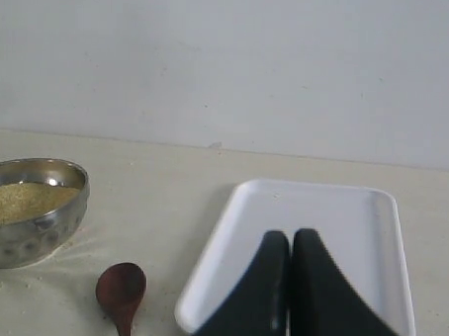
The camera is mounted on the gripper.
Q: Tell me the distance from the viewpoint to the spoon.
A: 0.43 meters
Q: How long is a straight line from the fingertips to the metal bowl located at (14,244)?
A: 0.40 meters
Q: how far ahead of the gripper tips is the tray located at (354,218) along its axis
A: 0.39 meters
Q: how much to nudge the hand left or right for the spoon
A: 0.15 meters to the left
Q: Should you shift left or right to be lined up with the tray?
A: right
